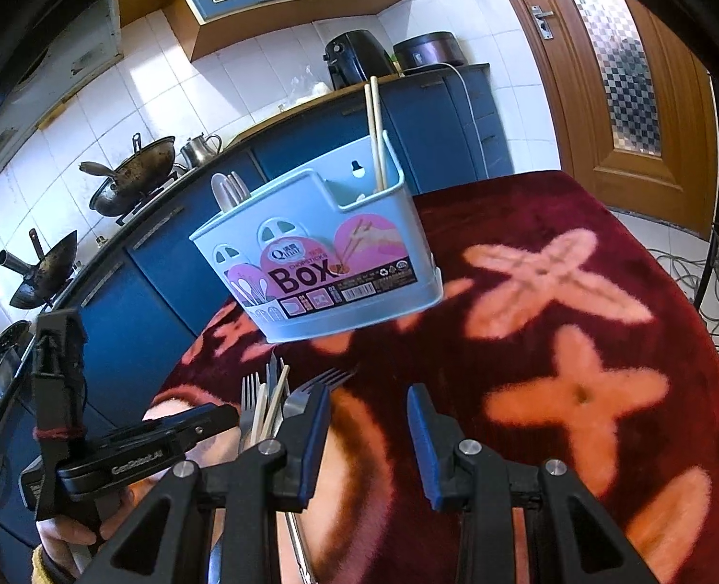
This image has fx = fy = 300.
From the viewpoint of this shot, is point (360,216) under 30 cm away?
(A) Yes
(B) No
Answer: (A) Yes
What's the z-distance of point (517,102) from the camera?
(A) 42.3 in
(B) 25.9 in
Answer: (A) 42.3 in
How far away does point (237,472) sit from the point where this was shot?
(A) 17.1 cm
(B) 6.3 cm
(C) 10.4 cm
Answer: (B) 6.3 cm
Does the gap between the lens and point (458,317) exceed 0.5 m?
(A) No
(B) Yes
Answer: (A) No
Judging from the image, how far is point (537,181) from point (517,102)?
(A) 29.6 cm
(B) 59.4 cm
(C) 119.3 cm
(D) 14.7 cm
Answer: (C) 119.3 cm
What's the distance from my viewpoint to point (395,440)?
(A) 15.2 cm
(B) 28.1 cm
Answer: (A) 15.2 cm
